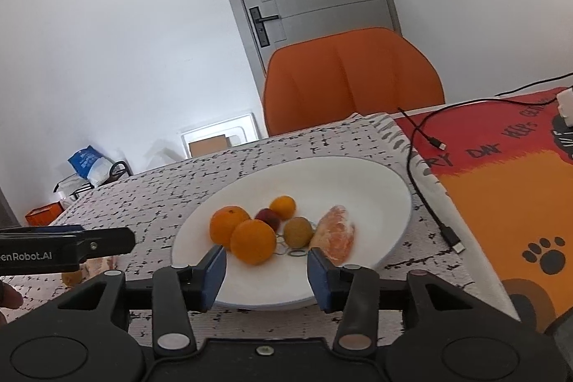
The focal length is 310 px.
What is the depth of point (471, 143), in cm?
34.5
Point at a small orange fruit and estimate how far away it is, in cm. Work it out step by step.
Location: (252, 239)
Edges: (237, 226), (269, 257)
Apparent size = sqrt((269 - 237)**2 + (257 - 226)**2) = 45 px
True size ~ 3.6 cm
Depth = focal length * true size / apparent size = 310 * 3.6 / 45 = 24.8 cm
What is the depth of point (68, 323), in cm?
5.5
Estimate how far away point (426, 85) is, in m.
0.68
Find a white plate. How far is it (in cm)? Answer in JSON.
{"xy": [376, 198], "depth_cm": 26.0}
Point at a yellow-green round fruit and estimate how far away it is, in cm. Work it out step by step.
Location: (298, 231)
Edges: (290, 218), (304, 246)
Apparent size = sqrt((304 - 290)**2 + (246 - 218)**2) = 31 px
True size ~ 2.6 cm
Depth = focal length * true size / apparent size = 310 * 2.6 / 31 = 26.0 cm
